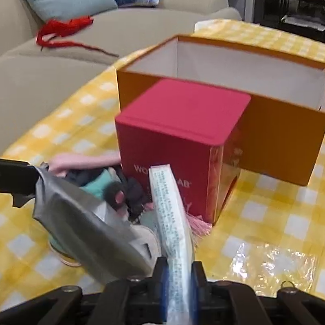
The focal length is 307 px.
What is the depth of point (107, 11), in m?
1.232
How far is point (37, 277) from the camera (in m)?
0.298
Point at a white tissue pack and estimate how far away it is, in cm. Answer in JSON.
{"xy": [171, 214], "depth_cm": 14.9}
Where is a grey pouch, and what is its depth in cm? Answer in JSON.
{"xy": [87, 230], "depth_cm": 16.5}
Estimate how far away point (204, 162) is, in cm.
28.8
